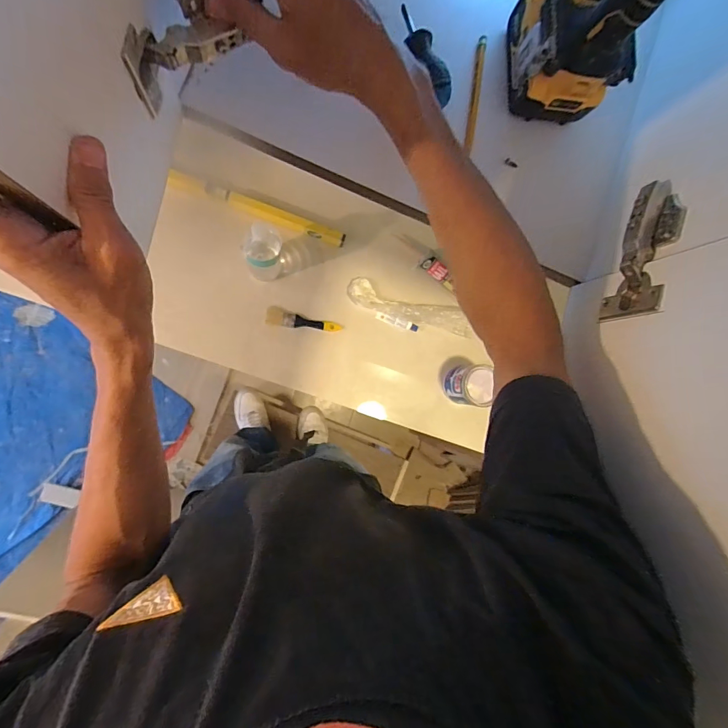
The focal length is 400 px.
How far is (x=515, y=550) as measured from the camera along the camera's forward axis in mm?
224

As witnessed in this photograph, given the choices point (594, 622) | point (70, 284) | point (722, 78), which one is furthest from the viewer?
point (722, 78)

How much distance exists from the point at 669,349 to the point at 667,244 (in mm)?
95

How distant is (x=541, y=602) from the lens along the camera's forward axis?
19.9cm

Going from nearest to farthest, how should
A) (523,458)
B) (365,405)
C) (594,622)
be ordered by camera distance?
(594,622) → (523,458) → (365,405)

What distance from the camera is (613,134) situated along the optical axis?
0.460 metres

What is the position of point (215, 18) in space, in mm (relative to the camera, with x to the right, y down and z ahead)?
(-102, -238, 274)

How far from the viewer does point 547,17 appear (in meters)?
0.343

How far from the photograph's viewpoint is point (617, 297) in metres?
0.364

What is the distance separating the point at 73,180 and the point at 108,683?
254 mm

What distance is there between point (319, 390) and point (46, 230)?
32.27 inches

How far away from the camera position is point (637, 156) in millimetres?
420

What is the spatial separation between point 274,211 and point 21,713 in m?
0.911

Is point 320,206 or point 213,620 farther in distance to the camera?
point 320,206

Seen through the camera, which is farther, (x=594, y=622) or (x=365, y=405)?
(x=365, y=405)

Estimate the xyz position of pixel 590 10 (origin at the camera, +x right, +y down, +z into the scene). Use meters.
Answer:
(0.182, -0.284, 0.319)

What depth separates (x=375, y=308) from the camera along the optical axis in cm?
100.2

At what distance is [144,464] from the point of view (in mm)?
324

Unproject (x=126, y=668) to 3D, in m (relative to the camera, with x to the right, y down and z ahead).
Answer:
(-0.112, 0.143, 0.187)

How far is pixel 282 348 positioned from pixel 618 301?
75.3 cm

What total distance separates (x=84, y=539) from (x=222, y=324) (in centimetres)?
70.0

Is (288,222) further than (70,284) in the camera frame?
Yes

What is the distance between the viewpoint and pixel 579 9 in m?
0.324
